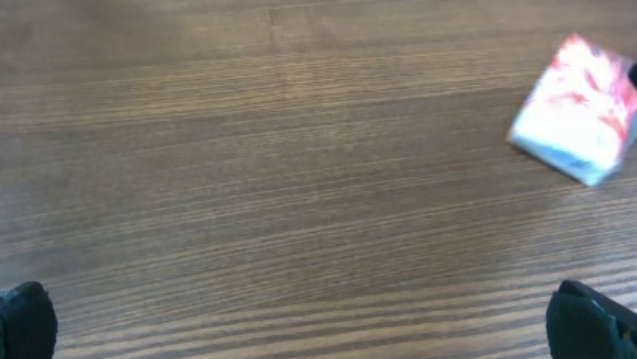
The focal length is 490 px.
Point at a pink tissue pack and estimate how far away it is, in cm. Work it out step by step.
Location: (580, 120)
Edges: (537, 83), (635, 137)
Apparent size = sqrt((635 - 537)**2 + (137 - 83)**2) = 112 px
Physical size ~ 6.3 cm
Depth = focal length * physical size / apparent size = 490 * 6.3 / 112 = 27.6 cm
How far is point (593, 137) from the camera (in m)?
0.27
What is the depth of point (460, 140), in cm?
29.8
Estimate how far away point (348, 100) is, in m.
0.31
